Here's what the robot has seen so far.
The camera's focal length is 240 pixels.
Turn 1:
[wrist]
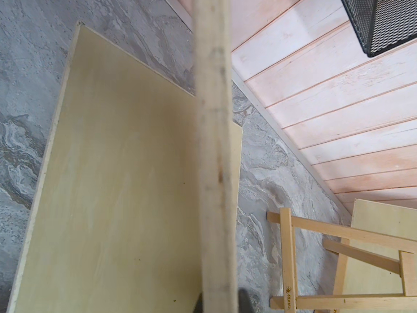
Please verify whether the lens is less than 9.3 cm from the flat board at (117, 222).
No.
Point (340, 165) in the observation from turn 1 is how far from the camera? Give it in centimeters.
58.3 cm.
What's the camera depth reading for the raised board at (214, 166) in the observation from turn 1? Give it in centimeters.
5.4 cm.
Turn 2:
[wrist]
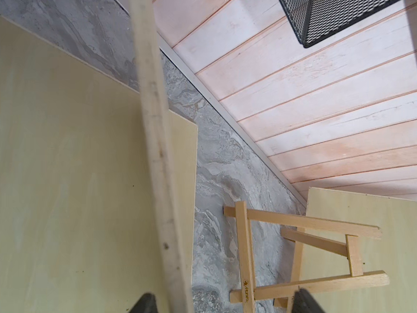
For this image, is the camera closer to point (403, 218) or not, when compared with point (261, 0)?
No.
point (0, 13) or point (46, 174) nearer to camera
Point (46, 174).
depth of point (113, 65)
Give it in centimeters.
37.3 cm.
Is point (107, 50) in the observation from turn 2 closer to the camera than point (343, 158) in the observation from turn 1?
Yes.
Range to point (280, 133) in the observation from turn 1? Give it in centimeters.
53.8 cm.
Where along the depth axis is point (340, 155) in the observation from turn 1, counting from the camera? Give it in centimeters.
55.8 cm.
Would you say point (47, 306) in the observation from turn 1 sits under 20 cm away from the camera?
Yes.
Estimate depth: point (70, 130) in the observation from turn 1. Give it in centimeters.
12.8 cm.
